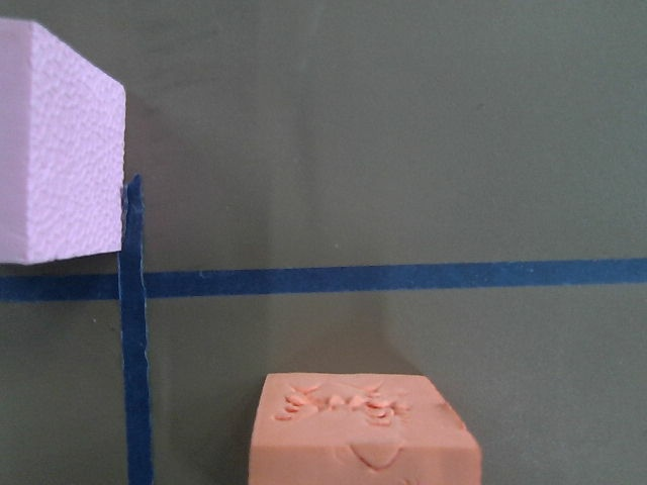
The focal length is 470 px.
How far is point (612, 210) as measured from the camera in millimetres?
184

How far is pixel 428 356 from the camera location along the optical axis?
0.602 ft

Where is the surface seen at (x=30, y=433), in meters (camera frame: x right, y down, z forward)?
(-0.111, 0.072, 0.177)

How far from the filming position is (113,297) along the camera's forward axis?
0.577ft

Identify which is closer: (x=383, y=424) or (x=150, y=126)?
(x=383, y=424)

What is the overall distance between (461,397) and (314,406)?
68 millimetres

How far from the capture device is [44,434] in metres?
0.177

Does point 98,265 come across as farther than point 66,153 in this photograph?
Yes

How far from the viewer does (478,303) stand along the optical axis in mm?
183

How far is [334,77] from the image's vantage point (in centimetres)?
17.6

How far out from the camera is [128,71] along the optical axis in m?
0.172

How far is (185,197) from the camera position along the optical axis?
17.6 centimetres

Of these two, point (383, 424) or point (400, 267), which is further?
point (400, 267)

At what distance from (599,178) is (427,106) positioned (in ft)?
0.242

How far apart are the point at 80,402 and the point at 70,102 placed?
0.367ft

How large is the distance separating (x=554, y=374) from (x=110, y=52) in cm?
21.0

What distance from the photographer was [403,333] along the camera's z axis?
0.598ft

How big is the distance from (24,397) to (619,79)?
258 mm

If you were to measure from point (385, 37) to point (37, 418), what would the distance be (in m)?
0.195

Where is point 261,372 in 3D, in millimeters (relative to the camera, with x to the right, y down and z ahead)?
(-24, 49, 180)

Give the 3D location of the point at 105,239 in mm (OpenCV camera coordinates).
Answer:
(-74, -2, 160)
